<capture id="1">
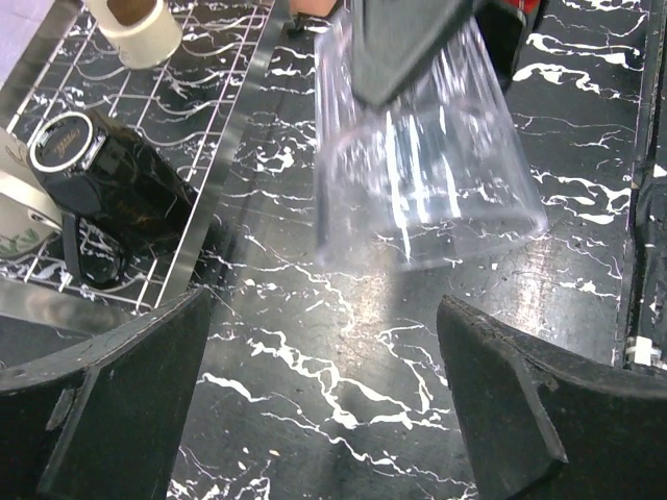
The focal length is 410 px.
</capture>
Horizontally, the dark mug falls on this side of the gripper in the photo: left
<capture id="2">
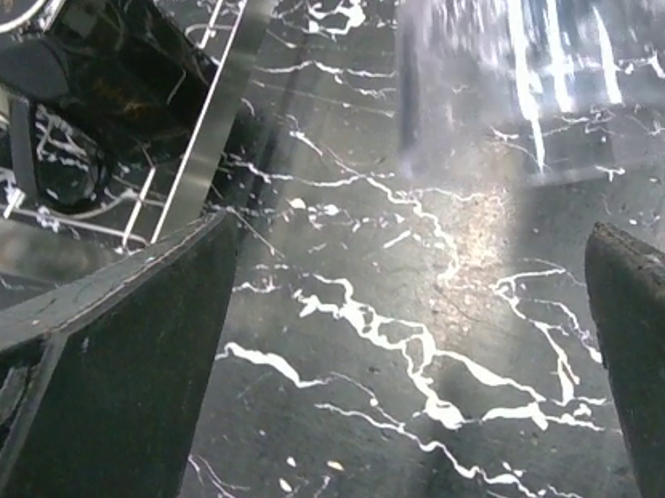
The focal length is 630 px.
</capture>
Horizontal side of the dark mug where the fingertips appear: right
